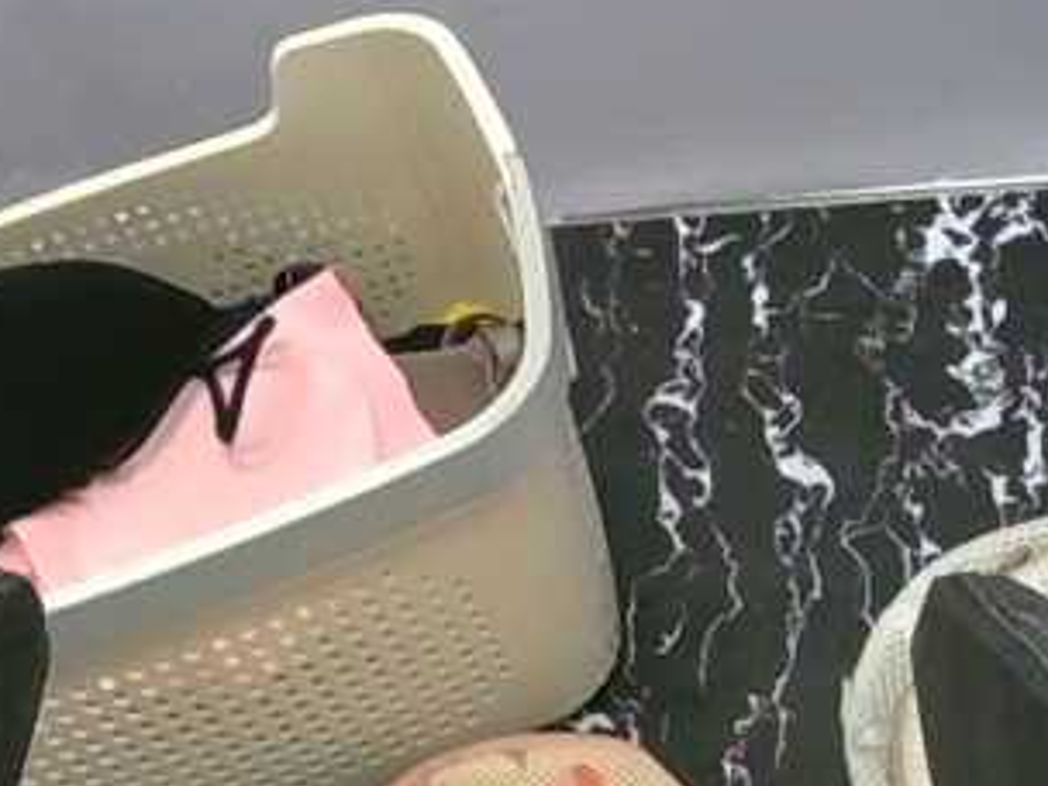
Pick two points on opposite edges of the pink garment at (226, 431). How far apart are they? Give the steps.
True size ~ 16.4 cm
Edges: (1, 544), (383, 353)
Size in the image = sqrt((383 - 1)**2 + (544 - 353)**2) = 427 px
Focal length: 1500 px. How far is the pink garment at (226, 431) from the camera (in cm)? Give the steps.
Distance from the camera = focal length * true size / size in the image = 1500 * 16.4 / 427 = 57.6 cm
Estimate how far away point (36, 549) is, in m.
0.565
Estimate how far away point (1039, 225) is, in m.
0.728
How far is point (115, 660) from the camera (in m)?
0.495
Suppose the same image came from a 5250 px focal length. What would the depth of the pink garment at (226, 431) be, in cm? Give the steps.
Distance from the camera = focal length * true size / size in the image = 5250 * 16.4 / 427 = 201.6 cm
